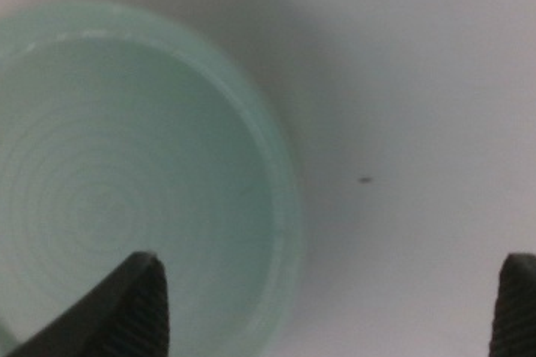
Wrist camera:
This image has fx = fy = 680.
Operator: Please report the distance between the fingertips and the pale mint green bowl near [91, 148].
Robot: Straight-line range from the fingertips to the pale mint green bowl near [91, 148]: 20.0 cm.
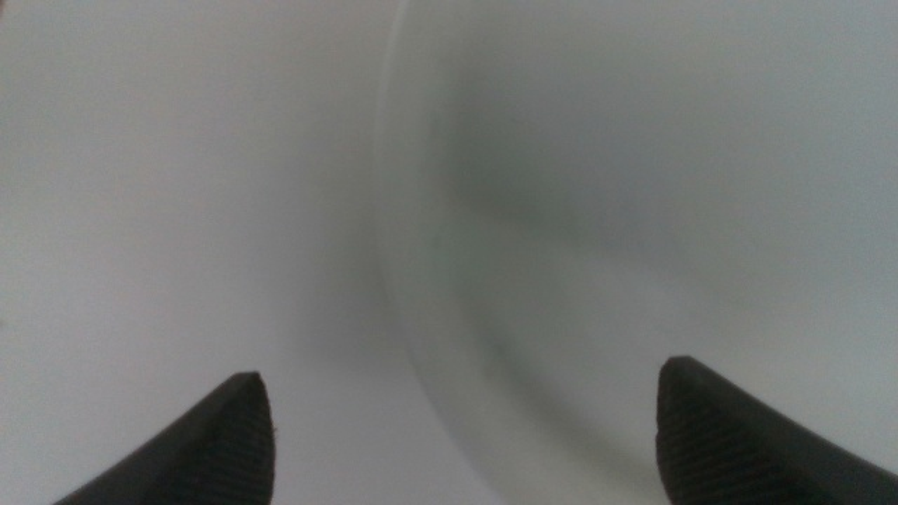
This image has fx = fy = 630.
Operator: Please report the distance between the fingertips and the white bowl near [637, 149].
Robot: Straight-line range from the fingertips to the white bowl near [637, 149]: 7.2 cm.
